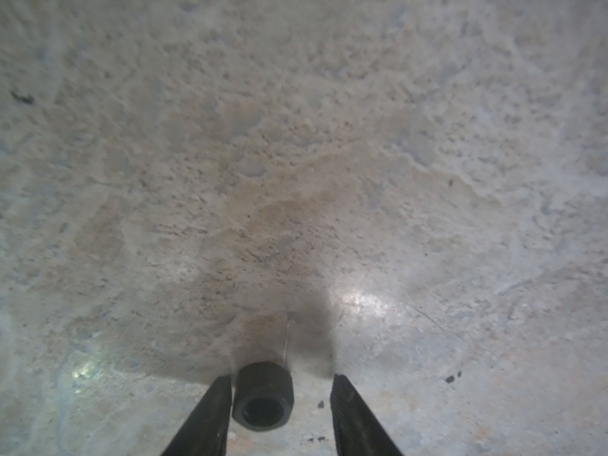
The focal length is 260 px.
Comparing the black hex nut seen at (263, 396) and the surface at (170, 75), the more distant object is the black hex nut seen at (263, 396).
Going straight from the surface at (586, 51) to the surface at (271, 44) covers 79 millimeters.
The surface at (85, 257) lies at roughly 72 millimeters from the camera.
The distance from the surface at (323, 302) to the black hex nut seen at (263, 396) is 36 millimeters.
